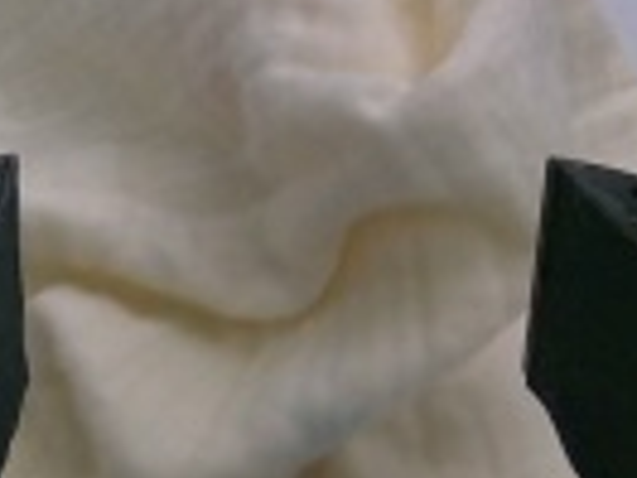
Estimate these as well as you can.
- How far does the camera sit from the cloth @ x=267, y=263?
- 0.16m
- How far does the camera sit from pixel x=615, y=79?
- 0.24m
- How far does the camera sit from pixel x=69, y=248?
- 0.16m
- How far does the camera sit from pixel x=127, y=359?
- 0.16m
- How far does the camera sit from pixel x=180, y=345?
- 0.16m
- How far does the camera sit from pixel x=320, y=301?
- 0.16m
